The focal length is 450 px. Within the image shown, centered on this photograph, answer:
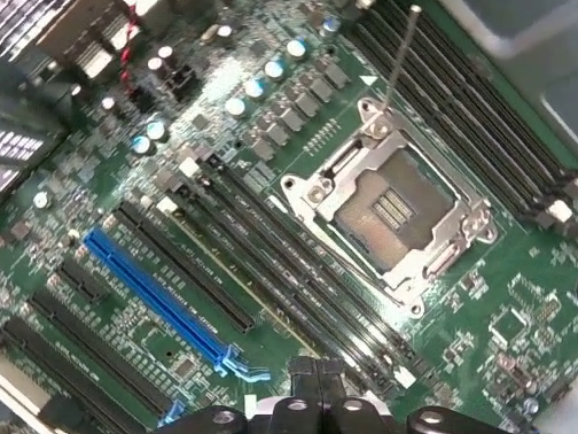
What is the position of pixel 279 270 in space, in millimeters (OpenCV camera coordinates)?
(-5, 28, 232)

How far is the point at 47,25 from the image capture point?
188mm

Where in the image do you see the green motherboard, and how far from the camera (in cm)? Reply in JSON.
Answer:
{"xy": [467, 299], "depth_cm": 24.0}

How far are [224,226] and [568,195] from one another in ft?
0.57

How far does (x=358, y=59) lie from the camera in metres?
0.23

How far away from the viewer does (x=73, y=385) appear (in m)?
0.22

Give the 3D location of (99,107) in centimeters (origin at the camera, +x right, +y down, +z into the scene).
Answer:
(-9.4, -5.4, 22.6)

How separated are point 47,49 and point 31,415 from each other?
0.560ft

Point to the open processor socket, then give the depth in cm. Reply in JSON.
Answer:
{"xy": [392, 214], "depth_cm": 23.5}

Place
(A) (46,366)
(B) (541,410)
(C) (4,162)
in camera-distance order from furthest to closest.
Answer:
(B) (541,410), (A) (46,366), (C) (4,162)

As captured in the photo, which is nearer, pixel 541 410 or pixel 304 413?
pixel 304 413

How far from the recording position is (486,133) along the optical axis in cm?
23.7

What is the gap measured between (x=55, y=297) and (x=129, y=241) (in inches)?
1.84

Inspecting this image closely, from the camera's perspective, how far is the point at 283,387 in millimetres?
236

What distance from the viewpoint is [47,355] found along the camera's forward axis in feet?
0.73

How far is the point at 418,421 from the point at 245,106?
0.17 meters

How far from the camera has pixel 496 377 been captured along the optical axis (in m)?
0.24

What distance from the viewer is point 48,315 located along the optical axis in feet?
0.72

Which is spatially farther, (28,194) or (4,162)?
(28,194)
